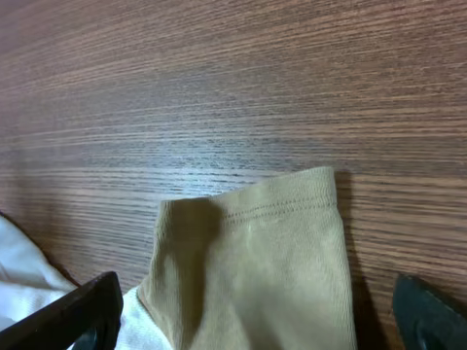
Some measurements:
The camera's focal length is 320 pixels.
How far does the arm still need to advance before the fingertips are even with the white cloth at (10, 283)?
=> 6.1 centimeters
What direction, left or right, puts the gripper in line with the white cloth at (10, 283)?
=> Left
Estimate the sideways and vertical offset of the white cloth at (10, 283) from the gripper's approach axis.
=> Left by 14.3 centimeters, then down by 5.7 centimeters
